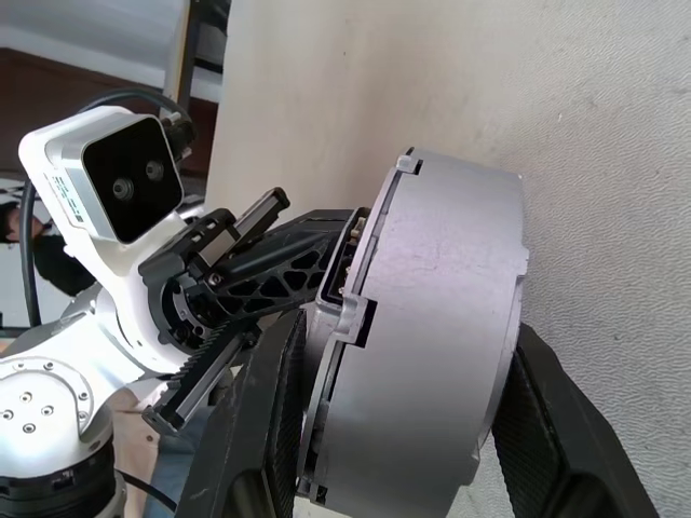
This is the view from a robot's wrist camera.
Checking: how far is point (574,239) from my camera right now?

approximately 129 millimetres

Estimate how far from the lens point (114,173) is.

approximately 153 millimetres

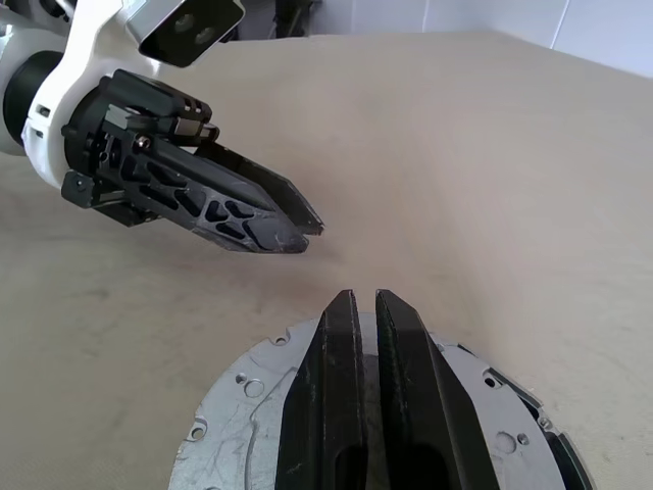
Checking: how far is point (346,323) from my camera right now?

approximately 86 millimetres

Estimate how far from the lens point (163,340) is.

approximately 163 millimetres

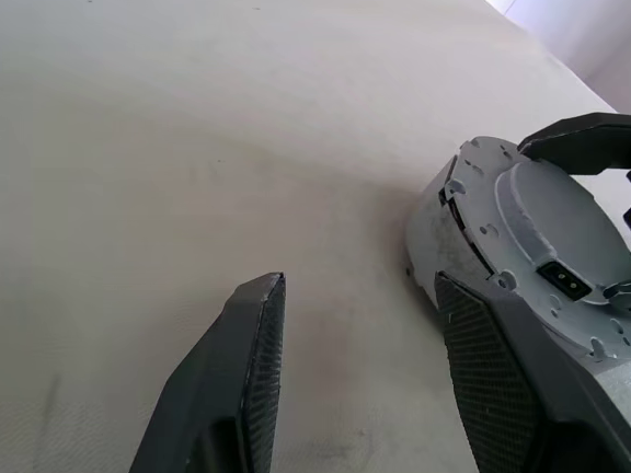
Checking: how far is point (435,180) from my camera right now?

approximately 158 millimetres

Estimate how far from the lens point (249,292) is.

approximately 90 millimetres

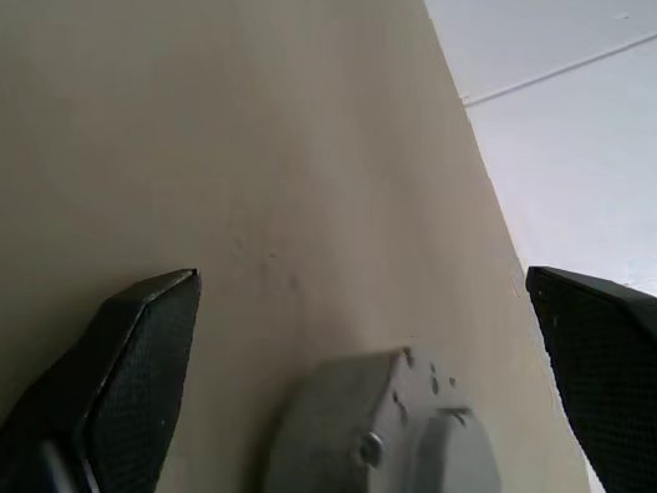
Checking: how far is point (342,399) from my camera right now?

approximately 112 millimetres

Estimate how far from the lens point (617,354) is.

approximately 74 millimetres

